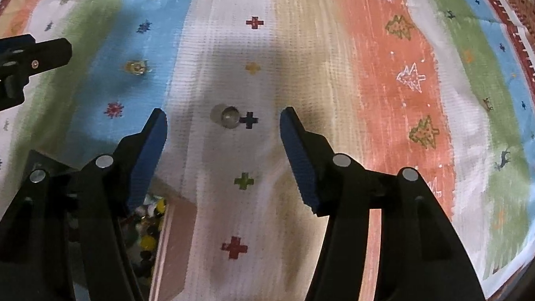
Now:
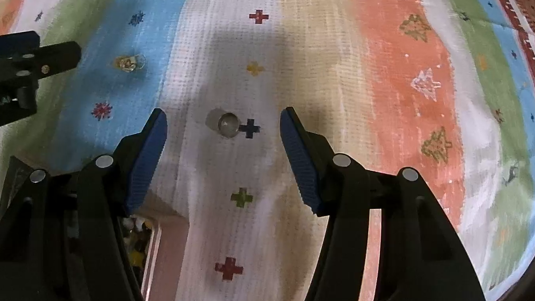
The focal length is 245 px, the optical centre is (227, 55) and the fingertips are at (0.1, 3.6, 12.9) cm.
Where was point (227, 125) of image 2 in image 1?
[229, 118]
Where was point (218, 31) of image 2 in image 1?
[218, 37]
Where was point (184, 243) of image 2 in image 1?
[193, 226]
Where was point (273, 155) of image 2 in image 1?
[271, 143]
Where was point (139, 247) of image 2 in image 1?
[151, 231]
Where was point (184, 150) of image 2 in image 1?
[191, 141]
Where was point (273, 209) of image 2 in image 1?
[273, 191]
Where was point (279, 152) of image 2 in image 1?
[277, 141]
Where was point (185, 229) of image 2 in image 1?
[194, 212]
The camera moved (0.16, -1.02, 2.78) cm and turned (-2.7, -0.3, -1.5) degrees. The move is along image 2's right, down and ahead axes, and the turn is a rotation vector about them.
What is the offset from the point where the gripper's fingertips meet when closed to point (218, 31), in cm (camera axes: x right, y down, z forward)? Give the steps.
Match in image 1: (218, 37)
Lens distortion: small
Without the rotation = (218, 37) rotated by (2.7, 0.3, 1.5) degrees = (220, 25)
Parallax in y = 25 - 31 = -6 px, too small to triangulate
Depth ≈ 24.6 cm
Right of the camera = (x - centre x) · depth / focal length = (218 - 227) · 24.6 / 245 = -0.9 cm
Down from the camera = (y - centre y) · depth / focal length = (31 - 55) · 24.6 / 245 = -2.4 cm
From the fingertips = (right, down, depth) - fingertips = (-0.9, -2.4, 24.6) - (0.1, 3.6, 12.9) = (-1.0, -6.0, 11.7) cm
If I closed now, would that point be between the fingertips? no
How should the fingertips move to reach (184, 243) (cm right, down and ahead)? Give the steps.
Match in image 1: (193, 226)
Lens distortion: too large to triangulate
Depth ≈ 13.9 cm
Right of the camera ≈ -3.2 cm
Down from the camera ≈ 13.9 cm
From the fingertips = (right, down, depth) - fingertips = (-3.2, 13.9, 13.9) - (0.1, 3.6, 12.9) = (-3.3, 10.3, 1.0) cm
If I closed now, would that point be between the fingertips? no
